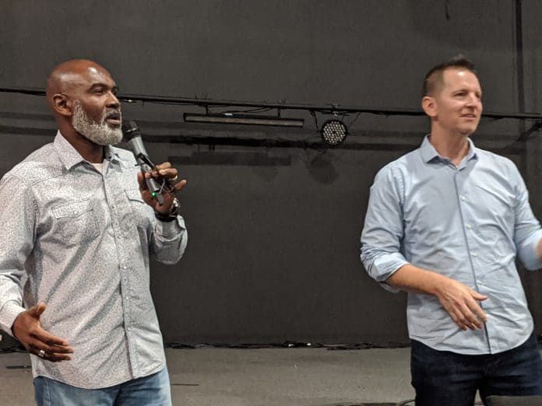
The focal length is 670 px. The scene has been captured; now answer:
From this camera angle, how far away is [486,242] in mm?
1835

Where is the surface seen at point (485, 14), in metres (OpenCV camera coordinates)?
(2.29, -2.02, 7.16)

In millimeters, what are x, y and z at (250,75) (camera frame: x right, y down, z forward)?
(-206, -1269, 6680)

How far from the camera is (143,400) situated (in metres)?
1.67

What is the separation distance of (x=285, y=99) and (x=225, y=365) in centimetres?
274

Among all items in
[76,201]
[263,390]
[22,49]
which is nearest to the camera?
[76,201]

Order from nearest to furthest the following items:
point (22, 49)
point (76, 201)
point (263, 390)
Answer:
point (76, 201) < point (263, 390) < point (22, 49)

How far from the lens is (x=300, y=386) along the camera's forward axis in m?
4.59

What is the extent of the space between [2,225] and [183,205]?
4.91m

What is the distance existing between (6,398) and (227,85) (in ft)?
11.9

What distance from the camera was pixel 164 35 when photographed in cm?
648

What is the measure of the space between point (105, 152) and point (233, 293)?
4856 mm

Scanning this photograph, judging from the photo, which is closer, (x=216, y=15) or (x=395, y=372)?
(x=395, y=372)

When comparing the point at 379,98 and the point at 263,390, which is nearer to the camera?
the point at 263,390

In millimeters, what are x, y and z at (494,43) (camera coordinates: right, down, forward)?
(2377, -1697, 7141)

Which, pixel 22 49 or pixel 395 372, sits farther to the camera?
pixel 22 49

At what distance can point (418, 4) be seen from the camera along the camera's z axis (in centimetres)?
703

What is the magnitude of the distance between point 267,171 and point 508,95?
109 inches

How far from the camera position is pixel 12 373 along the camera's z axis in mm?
4961

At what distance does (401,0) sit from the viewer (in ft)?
22.9

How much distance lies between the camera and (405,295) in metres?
6.76

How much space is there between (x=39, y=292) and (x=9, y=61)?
204 inches

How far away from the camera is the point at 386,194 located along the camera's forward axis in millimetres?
1906
